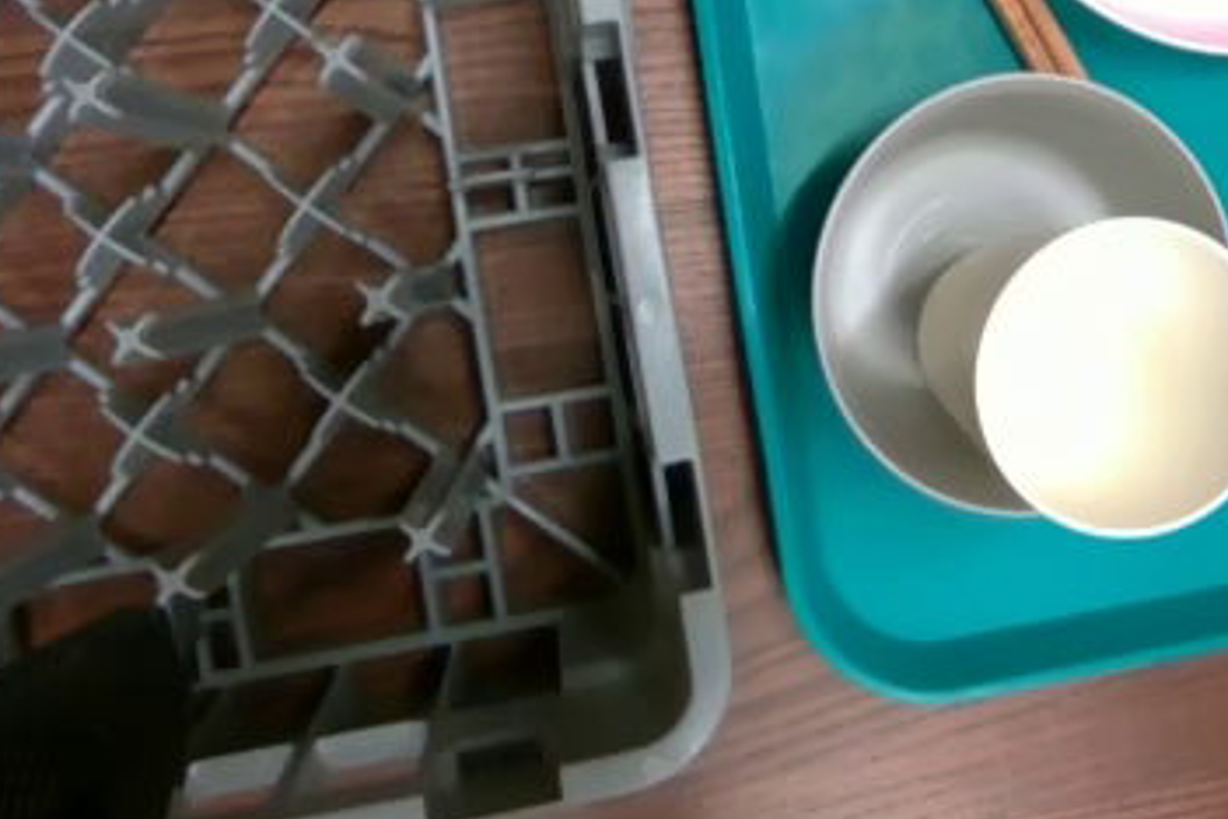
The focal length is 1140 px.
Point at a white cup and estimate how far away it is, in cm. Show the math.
Pixel: (1100, 337)
Edge pixels: (1073, 232), (1142, 532)
Size in pixels = sqrt((1142 - 1073)**2 + (532 - 232)**2) = 308 px
Actual size ~ 7.3 cm
Depth = focal length * actual size / size in pixels = 1140 * 7.3 / 308 = 27.0 cm
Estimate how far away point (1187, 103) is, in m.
0.361
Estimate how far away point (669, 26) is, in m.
0.342
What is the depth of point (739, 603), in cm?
35.0
